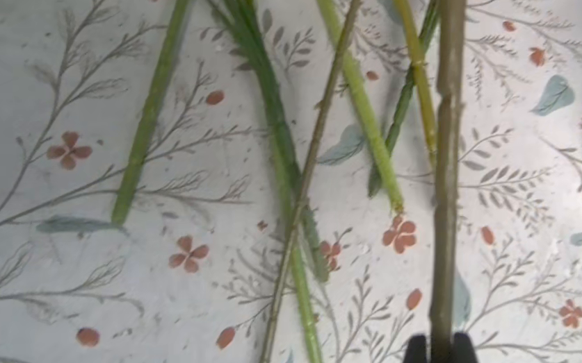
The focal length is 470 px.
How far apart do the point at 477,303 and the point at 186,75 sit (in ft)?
0.568

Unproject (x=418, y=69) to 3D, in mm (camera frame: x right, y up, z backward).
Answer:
(64, 53, -229)

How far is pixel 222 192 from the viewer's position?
22.9 centimetres

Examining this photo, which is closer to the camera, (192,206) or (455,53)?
(455,53)

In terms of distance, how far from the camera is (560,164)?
240 millimetres

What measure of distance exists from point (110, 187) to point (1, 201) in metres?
0.036

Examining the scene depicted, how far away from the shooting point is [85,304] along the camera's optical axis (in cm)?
22.4

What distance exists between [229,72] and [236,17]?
0.96 inches

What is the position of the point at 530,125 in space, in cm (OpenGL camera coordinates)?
(13.4, 2.7, -24.1)

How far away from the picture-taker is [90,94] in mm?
229

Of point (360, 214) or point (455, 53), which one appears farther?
point (360, 214)

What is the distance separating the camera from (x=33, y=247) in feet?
0.736

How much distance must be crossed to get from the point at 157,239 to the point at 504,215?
16.3 centimetres

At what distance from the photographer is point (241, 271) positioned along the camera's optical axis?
0.227m

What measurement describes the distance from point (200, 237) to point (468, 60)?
156 millimetres

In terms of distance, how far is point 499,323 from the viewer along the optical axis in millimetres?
232

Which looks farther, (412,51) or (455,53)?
(412,51)

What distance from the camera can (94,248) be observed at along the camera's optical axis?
0.738 feet

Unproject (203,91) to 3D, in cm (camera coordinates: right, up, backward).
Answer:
(-3.7, 4.0, -23.2)

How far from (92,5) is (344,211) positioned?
0.462ft

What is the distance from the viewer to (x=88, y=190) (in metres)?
0.227
